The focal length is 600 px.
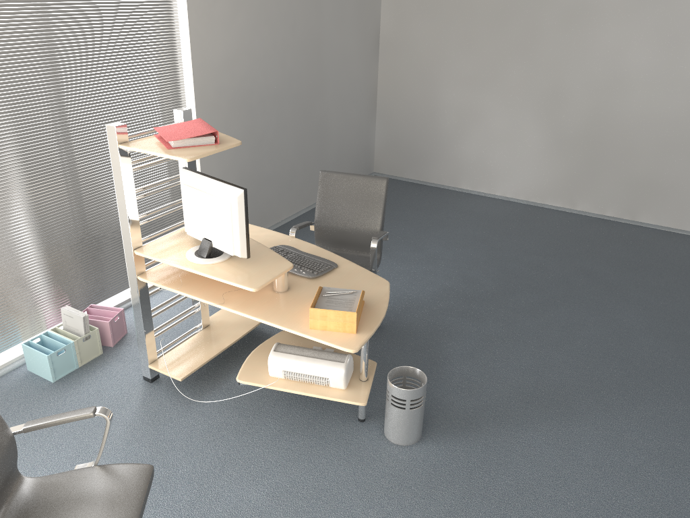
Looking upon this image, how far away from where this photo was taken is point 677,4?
17.7 feet

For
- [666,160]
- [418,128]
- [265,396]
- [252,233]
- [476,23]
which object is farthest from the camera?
[418,128]

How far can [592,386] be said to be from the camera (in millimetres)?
3711

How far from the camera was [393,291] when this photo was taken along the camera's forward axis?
188 inches

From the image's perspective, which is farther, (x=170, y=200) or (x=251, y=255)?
(x=170, y=200)

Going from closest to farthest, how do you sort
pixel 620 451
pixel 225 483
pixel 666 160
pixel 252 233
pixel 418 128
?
1. pixel 225 483
2. pixel 620 451
3. pixel 252 233
4. pixel 666 160
5. pixel 418 128

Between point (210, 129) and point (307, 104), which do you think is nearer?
point (210, 129)

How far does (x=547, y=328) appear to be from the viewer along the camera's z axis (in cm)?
431

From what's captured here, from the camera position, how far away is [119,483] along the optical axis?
2208 millimetres

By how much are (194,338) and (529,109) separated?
4.41m

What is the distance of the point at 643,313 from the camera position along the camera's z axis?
455 centimetres

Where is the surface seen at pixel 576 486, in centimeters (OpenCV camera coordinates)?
(115, 113, 297)

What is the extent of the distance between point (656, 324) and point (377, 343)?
82.7 inches

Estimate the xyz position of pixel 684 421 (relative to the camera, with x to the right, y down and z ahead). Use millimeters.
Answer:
(1949, 931, 3432)

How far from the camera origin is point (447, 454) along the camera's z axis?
3.15m

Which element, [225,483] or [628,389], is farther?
[628,389]

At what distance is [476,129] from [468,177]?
56 cm

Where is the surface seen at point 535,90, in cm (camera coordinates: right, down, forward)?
(200, -176, 627)

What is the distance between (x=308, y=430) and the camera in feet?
10.8

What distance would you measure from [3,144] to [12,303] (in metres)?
0.98

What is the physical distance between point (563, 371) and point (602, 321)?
0.81 meters

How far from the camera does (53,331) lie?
378cm

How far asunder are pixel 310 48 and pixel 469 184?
8.13 ft
